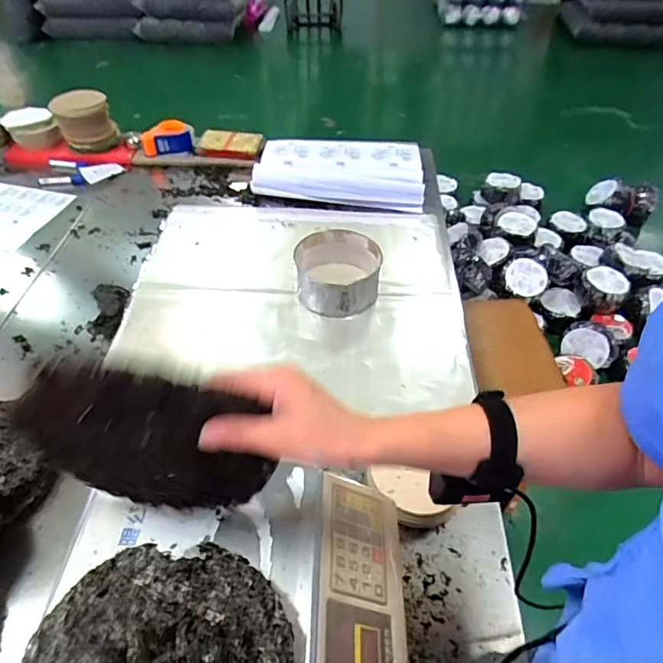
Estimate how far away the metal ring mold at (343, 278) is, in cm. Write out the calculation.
Edge pixels: (293, 263), (382, 263)
Real size ≈ 19.8 cm
Size in pixels = 382 - 293 = 89 px
Focal length ≈ 480 px
Depth = focal length · real size / size in pixels = 480 · 19.8 / 89 = 106.8 cm
